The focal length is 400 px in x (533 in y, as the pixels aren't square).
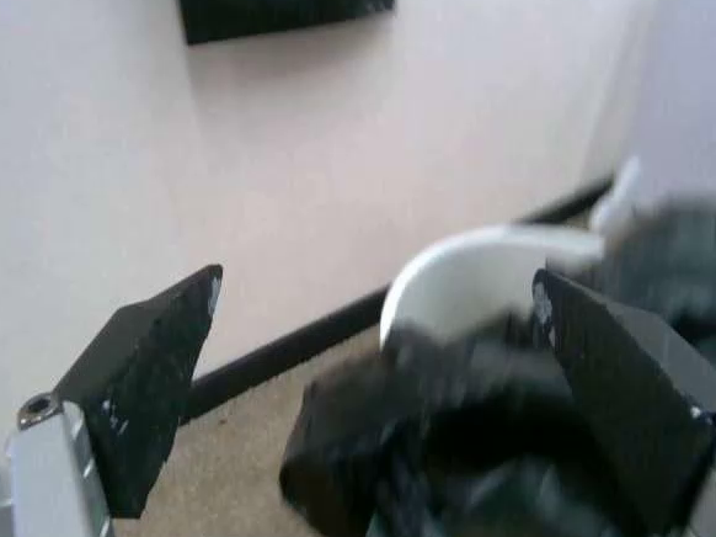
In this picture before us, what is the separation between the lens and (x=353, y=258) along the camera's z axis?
2.307ft

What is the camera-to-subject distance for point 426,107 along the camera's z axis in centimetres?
68.1

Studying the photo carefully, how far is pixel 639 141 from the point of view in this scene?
1005 millimetres

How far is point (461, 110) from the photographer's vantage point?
0.724m

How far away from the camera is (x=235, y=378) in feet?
2.132

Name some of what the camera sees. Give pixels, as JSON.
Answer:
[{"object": "bag", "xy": [444, 462]}]

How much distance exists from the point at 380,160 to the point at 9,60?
0.480 meters

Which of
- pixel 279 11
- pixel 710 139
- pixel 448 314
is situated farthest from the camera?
pixel 710 139

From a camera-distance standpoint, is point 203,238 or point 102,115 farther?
point 203,238

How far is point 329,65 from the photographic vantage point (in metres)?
0.570

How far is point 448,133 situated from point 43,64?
1.927ft

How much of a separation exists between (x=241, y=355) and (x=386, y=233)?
0.980 ft

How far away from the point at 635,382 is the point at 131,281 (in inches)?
22.28

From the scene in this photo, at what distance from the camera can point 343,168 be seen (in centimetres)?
63.7

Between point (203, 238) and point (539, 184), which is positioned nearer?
point (203, 238)

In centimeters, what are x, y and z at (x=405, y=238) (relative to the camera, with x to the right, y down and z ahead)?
(8.9, -4.2, 75.3)

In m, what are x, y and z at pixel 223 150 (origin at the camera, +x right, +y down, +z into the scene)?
(-0.181, -0.118, 0.532)

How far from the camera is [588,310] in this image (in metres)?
0.103
